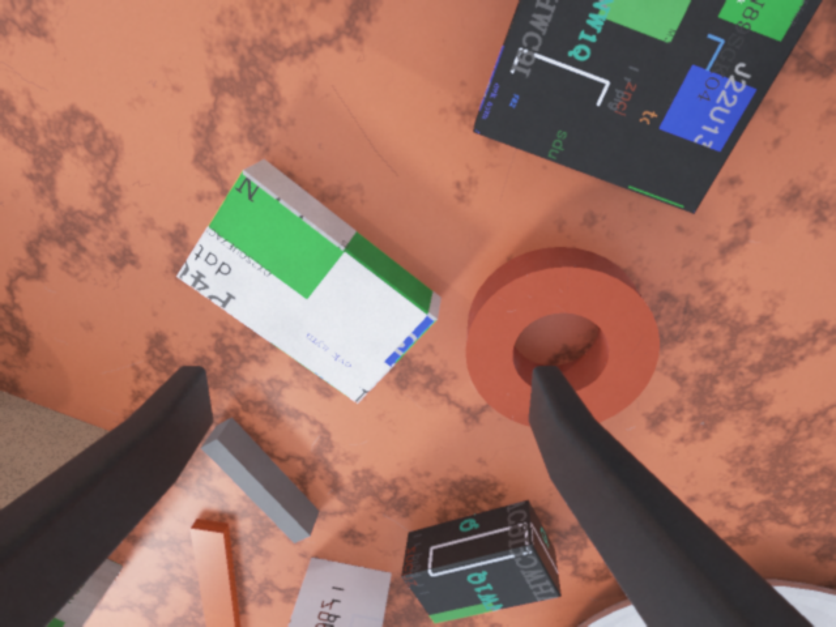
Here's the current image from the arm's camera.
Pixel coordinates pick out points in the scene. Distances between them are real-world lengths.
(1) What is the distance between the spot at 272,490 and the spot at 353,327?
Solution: Roughly 98 millimeters
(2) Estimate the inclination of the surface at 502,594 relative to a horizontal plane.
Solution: Roughly 0 degrees
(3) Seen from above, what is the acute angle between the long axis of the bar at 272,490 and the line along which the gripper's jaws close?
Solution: Roughly 56 degrees
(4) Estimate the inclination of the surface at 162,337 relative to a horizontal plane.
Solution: Roughly 0 degrees
